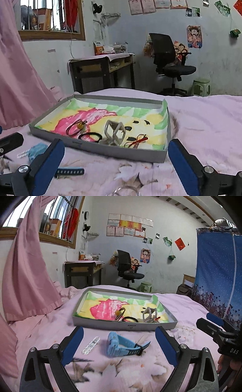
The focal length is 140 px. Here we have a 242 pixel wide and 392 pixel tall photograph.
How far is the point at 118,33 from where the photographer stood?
84.27 inches

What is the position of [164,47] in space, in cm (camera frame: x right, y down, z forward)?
(62.0, -71.9, 179.6)

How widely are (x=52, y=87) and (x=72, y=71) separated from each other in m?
0.370

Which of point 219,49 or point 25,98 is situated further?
point 219,49

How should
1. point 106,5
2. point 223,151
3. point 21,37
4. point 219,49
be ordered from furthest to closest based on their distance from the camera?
point 106,5, point 219,49, point 21,37, point 223,151

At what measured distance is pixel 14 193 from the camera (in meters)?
0.040

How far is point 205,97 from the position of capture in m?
0.569

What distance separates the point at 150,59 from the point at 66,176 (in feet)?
7.115

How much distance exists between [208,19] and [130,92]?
2.081 m

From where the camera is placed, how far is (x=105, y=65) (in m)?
1.151

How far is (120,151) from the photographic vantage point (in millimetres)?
248

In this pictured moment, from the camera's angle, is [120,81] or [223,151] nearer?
[223,151]

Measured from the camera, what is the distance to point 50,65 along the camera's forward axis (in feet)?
3.231

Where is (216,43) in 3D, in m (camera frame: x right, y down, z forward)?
(1.552, -0.884, 1.715)

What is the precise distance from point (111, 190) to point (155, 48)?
178.8 cm

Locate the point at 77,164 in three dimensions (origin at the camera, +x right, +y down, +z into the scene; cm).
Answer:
(-8.1, 12.4, 22.8)

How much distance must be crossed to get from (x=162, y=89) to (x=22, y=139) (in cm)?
226.0

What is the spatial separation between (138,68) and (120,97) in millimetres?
1844

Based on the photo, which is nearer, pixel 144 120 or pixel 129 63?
pixel 144 120

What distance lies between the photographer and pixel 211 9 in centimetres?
154.0

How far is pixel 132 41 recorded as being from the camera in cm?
212.4

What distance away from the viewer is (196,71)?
197.4 centimetres

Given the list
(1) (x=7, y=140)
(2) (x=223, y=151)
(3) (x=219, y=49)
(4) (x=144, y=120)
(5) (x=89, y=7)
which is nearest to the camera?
(1) (x=7, y=140)
